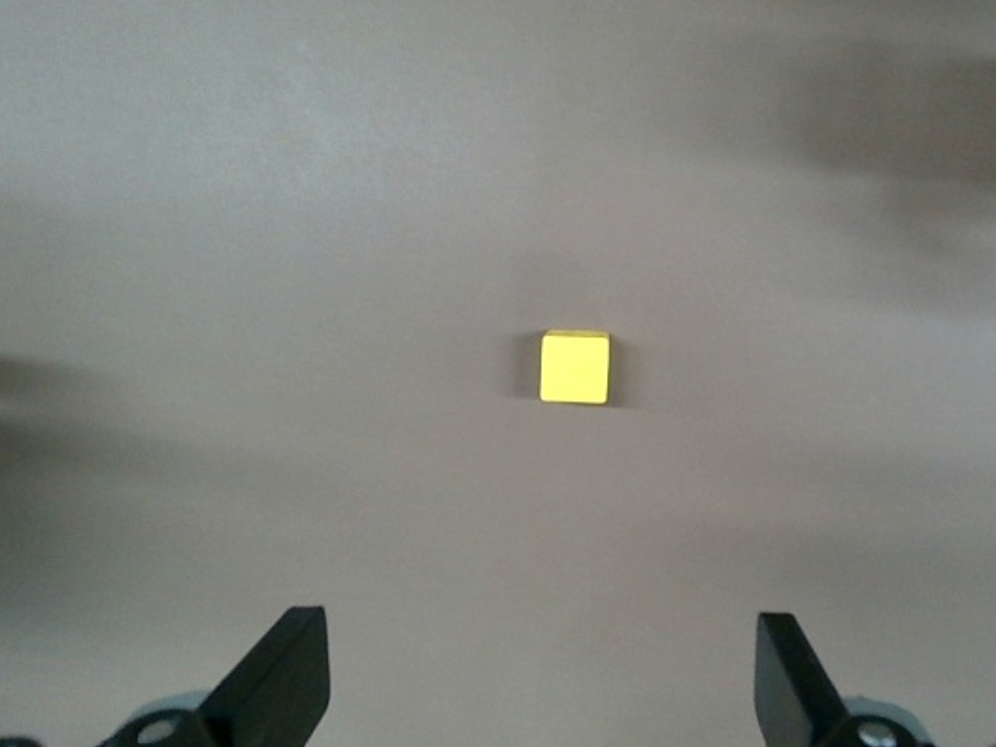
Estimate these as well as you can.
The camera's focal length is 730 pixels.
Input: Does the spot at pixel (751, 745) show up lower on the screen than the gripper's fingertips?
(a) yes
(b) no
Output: (a)
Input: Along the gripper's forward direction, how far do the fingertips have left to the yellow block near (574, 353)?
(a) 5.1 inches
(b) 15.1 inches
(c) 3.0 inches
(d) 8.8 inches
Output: (b)
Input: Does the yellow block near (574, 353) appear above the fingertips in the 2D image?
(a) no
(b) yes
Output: (b)
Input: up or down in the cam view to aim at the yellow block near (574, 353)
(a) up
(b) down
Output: (a)
